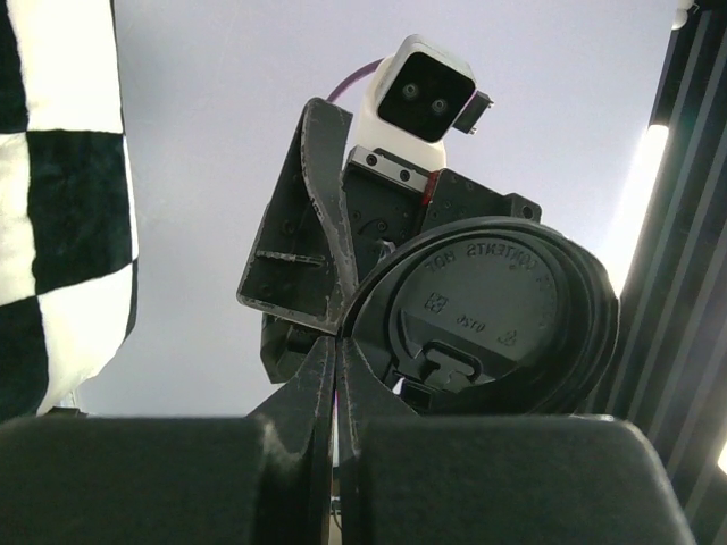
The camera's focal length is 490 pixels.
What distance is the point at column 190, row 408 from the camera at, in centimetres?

~88.1 centimetres.

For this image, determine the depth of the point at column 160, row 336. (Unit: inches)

~32.2 inches.

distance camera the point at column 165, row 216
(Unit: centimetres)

~74.3 centimetres.

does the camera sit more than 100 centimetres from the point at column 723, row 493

Yes.

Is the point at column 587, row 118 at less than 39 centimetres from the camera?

No.

